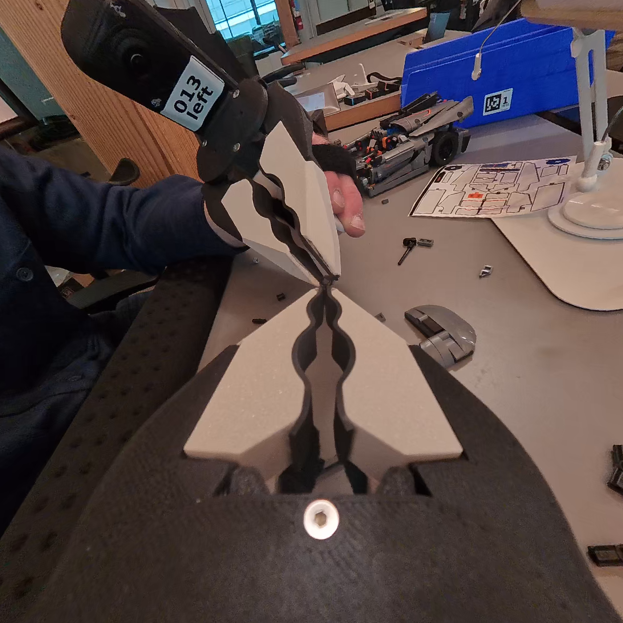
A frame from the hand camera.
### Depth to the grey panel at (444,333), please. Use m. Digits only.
0.221

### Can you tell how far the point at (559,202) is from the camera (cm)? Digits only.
28.2

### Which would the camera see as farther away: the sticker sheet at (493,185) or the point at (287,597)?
sticker sheet at (493,185)

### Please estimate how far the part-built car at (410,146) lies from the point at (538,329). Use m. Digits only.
0.317

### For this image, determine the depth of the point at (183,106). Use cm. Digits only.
19.9

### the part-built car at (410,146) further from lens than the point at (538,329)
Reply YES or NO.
YES

